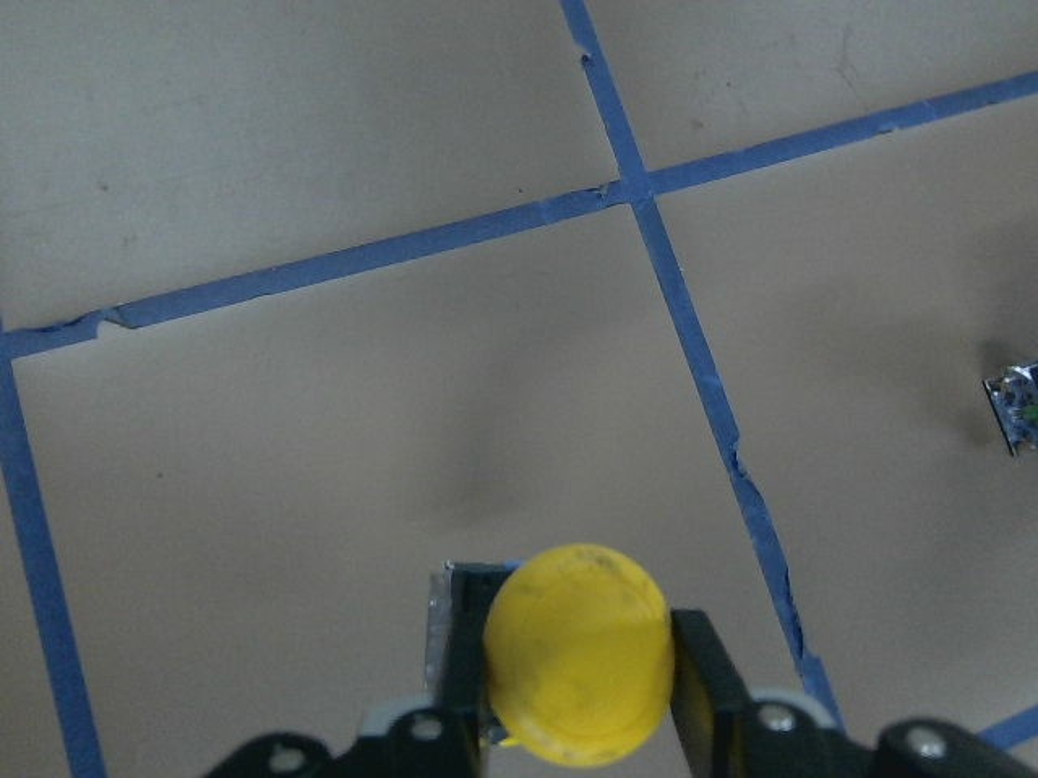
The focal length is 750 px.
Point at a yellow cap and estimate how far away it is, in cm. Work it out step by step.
Location: (578, 644)
Edge pixels: (487, 664), (671, 647)
Size in pixels = √((671 - 487)² + (664 - 647)²) = 185 px
Physical size ≈ 3.5 cm
Depth = focal length · physical size / size in pixels = 750 · 3.5 / 185 = 14.2 cm
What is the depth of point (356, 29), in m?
0.297
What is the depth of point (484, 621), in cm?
15.6
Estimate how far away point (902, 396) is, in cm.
29.6
